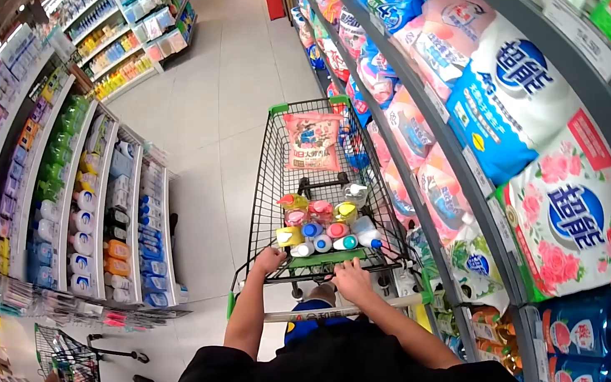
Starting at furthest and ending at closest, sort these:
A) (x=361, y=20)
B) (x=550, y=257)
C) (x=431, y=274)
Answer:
(x=431, y=274) → (x=361, y=20) → (x=550, y=257)

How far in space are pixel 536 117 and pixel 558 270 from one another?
217mm

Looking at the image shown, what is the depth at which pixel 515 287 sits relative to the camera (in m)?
0.31

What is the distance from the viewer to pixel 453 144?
17.37 inches

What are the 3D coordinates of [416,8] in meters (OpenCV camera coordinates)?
(0.256, -0.457, 0.473)

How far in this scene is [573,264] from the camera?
18.3cm

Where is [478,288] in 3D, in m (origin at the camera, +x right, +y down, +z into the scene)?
(0.387, 0.223, 0.456)

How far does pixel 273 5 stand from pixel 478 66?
9.456 ft

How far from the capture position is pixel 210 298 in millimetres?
1452

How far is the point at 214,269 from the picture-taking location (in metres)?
1.54

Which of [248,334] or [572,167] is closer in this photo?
[572,167]

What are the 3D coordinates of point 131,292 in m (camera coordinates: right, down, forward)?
(-0.883, 0.488, 0.993)

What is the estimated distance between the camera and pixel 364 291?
54.6cm

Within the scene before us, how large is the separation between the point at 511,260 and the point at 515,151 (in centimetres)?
19.3

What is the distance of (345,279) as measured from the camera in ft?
1.90

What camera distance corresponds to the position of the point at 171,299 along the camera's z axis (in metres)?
1.30

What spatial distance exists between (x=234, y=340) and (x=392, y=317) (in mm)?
326

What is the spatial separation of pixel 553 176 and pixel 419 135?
1.537 ft

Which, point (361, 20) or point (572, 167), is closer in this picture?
point (572, 167)

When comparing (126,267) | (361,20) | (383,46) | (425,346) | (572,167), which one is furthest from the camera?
(126,267)

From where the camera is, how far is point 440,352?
14.20 inches

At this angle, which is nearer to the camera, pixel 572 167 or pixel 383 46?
pixel 572 167

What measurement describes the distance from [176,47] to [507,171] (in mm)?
2897
